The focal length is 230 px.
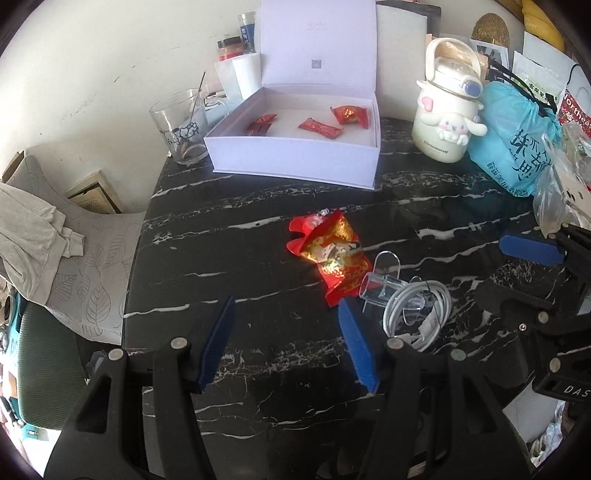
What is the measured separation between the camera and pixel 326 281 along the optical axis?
188 millimetres

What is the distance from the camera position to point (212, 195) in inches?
11.00

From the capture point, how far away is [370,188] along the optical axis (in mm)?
256

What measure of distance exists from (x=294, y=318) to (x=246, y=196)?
15.7 cm

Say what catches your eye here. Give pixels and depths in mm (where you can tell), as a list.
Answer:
- black marble table (240, 236): 235 mm
- clear plastic stand (384, 284)
- coiled white cable (421, 314)
- open lilac box (296, 148): 242 mm
- blue plastic bag (517, 148)
- white cartoon bottle (447, 111): 207 mm

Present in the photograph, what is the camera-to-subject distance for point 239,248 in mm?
226

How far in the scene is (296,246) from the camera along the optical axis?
213 mm

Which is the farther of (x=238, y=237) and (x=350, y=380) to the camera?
(x=238, y=237)

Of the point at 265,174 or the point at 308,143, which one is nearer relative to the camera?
the point at 308,143

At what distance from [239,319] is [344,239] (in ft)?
0.37

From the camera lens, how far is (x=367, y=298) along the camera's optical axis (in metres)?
0.17

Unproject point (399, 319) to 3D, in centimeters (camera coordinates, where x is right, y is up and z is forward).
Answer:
(9.5, -7.0, 16.7)

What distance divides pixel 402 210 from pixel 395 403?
8.83 inches

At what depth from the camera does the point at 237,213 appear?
25.5 centimetres

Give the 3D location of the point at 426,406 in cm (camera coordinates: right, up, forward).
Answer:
(11.1, -13.6, 11.8)

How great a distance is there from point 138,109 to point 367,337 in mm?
764

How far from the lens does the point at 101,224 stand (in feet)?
2.07

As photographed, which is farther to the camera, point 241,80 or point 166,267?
point 241,80
